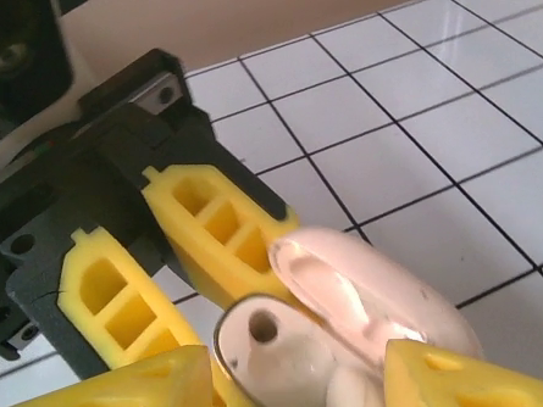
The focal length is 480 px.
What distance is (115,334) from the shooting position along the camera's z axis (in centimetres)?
11.3

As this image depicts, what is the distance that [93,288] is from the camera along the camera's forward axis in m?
0.118

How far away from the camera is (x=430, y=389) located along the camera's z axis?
0.069 m

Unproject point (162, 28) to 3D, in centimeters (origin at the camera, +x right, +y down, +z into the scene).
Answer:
(-14.0, -22.6, 61.9)

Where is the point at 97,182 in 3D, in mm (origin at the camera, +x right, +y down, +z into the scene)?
(-50, -6, 140)

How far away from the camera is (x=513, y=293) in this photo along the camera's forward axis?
0.349m

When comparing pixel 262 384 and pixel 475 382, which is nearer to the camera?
pixel 475 382

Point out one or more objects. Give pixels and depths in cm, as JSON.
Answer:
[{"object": "case", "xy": [286, 362], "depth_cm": 10.6}]

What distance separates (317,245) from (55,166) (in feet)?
0.247

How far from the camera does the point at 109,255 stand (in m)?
0.119

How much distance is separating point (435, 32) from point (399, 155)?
0.229 m

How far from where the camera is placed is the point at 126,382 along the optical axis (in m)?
0.075

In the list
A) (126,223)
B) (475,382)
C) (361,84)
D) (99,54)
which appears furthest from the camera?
(99,54)

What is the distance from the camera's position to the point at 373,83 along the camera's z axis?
0.534 m

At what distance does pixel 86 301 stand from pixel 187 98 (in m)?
0.081

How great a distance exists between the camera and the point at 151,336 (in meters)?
0.113

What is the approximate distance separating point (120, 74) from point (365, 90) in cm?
41.4

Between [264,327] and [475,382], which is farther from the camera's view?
[264,327]
